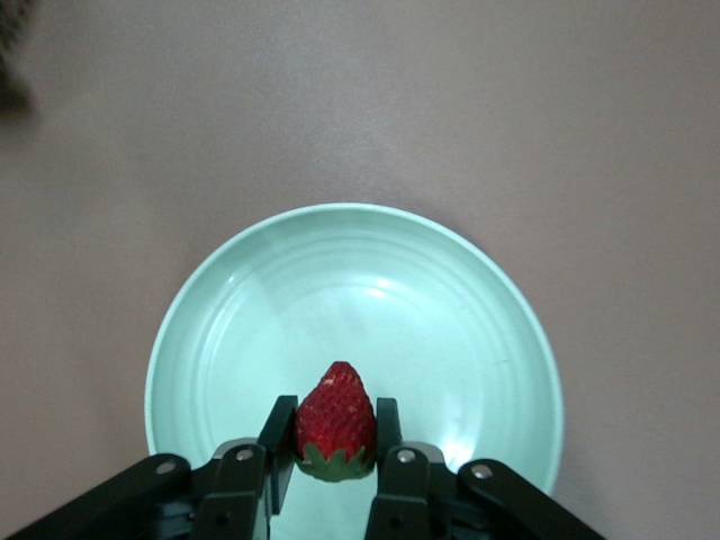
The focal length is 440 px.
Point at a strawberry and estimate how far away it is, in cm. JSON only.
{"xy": [335, 424], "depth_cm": 13.5}
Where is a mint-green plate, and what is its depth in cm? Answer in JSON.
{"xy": [368, 286], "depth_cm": 22.5}
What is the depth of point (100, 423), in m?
0.25
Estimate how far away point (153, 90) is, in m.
0.24
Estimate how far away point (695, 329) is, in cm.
21.4
